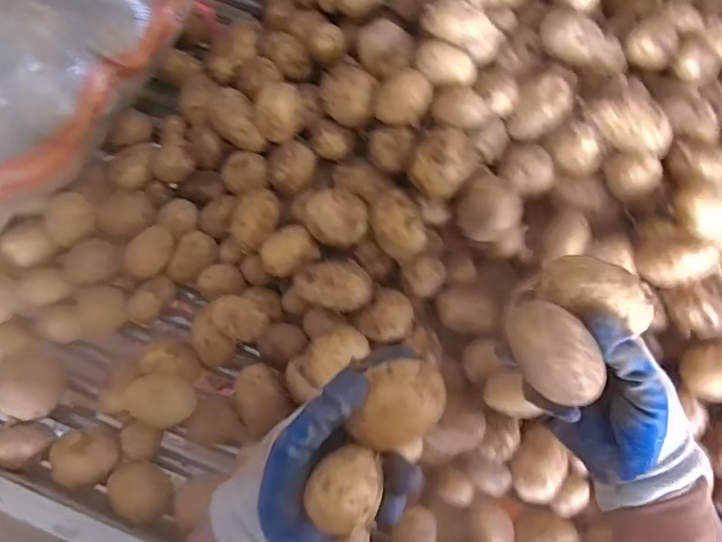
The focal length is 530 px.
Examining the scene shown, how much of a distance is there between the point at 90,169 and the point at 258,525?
0.44 meters

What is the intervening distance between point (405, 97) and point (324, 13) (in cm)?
22.3

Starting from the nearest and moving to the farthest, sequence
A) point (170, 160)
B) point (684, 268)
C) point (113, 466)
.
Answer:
point (684, 268)
point (113, 466)
point (170, 160)

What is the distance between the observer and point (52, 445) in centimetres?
51.7

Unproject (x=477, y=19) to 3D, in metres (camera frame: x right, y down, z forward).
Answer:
(0.114, -0.246, 0.517)

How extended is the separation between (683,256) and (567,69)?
23.5 cm

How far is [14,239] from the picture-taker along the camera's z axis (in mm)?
559

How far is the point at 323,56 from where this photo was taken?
593 mm

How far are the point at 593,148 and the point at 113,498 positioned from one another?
57.7 cm

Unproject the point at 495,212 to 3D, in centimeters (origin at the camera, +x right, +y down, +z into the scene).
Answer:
(12.9, -5.6, 50.7)

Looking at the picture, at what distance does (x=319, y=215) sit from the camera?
52.1 cm

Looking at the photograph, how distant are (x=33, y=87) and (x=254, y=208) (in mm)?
225

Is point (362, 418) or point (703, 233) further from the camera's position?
point (703, 233)

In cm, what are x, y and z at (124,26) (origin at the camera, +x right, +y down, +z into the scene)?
(-24.8, -25.6, 55.3)

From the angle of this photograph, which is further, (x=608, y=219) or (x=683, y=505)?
(x=608, y=219)

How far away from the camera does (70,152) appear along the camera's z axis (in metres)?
0.54

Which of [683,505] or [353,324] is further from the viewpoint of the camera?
[353,324]

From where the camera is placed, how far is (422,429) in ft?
1.13

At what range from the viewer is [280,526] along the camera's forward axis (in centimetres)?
34.0

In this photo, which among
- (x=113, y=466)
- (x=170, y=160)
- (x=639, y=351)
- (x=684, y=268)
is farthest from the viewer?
(x=170, y=160)

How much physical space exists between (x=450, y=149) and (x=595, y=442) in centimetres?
28.2

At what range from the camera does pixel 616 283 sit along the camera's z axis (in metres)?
0.35

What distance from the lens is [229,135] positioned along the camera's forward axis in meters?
0.58
